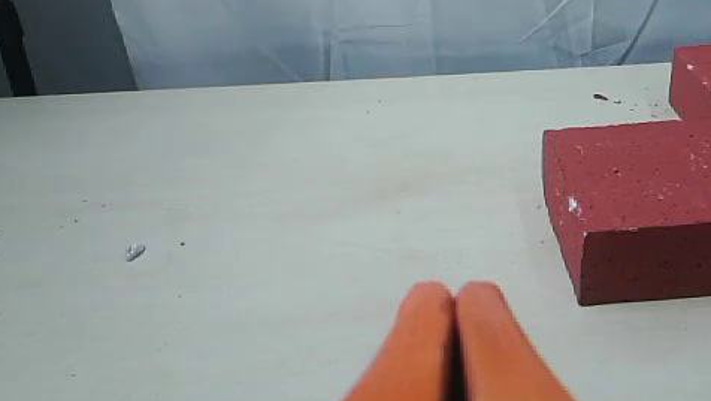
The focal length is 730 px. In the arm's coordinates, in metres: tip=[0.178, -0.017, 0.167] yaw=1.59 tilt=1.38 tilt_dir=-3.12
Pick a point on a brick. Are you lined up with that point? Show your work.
Brick: at (702, 211)
Spot straight below the gripper: below the picture
Error right in the picture ≈ 0.136 m
Error up in the picture ≈ 0.234 m
Picture right, in the arm's axes = (cos(yaw), sin(yaw)) = (cos(1.59), sin(1.59)) = (-0.019, 1.000)
Picture up, in the arm's axes = (-sin(yaw), cos(yaw)) = (-1.000, -0.019)
Move = error right * picture right + error up * picture up = 0.136 * (-0.019, 1.000) + 0.234 * (-1.000, -0.019) = (-0.237, 0.132) m
New position = tip + move = (0.178, -0.017) + (-0.237, 0.132) = (-0.059, 0.115) m
Distance to move = sqrt((-0.237)^2 + 0.132^2) = 0.271 m
Lined up (within 0.02 m)? 0.271 >= 0.02, so no
